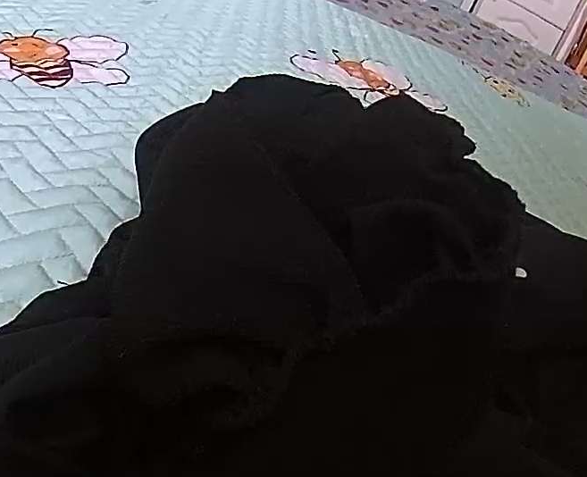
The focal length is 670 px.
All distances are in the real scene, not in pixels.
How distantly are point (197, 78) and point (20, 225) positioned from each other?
0.241 metres

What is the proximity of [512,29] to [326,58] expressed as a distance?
2.118 m

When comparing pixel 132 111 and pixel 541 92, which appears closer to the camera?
pixel 132 111

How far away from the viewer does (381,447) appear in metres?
0.127

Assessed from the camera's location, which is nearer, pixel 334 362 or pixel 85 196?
pixel 334 362

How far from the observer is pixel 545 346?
0.733ft

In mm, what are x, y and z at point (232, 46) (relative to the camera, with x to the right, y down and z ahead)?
(-49, -163, 541)

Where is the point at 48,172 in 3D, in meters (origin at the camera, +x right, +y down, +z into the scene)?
(-0.106, -0.031, 0.275)

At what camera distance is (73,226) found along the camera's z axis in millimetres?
246

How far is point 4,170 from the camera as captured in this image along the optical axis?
26.4 cm

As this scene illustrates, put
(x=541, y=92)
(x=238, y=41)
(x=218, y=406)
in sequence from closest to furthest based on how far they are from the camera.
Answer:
(x=218, y=406)
(x=238, y=41)
(x=541, y=92)

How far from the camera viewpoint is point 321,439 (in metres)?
0.124

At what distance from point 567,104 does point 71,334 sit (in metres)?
1.144

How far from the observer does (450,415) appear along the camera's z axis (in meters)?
0.133

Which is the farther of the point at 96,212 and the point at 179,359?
the point at 96,212

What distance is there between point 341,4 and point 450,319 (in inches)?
37.08

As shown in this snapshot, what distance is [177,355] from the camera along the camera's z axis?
0.416 feet

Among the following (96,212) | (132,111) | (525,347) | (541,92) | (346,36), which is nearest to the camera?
(525,347)

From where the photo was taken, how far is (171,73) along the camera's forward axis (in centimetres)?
43.8

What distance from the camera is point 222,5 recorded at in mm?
655

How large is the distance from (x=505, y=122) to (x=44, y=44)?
505 mm

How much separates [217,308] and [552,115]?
2.962 ft

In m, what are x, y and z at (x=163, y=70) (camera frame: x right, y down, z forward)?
(-0.087, -0.117, 0.440)
